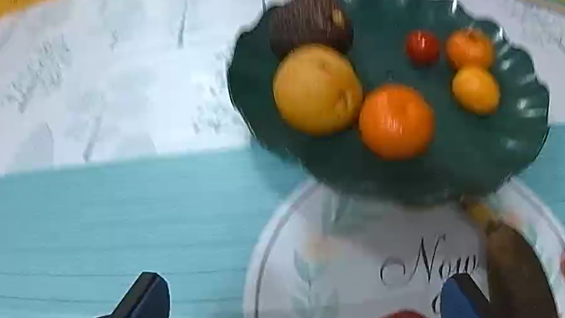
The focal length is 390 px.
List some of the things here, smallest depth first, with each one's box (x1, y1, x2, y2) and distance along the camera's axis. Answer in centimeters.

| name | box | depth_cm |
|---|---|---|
| orange tangerine | [359, 84, 434, 160] | 21.6 |
| yellow pear | [273, 44, 363, 136] | 21.9 |
| cherry tomato | [405, 30, 440, 66] | 27.6 |

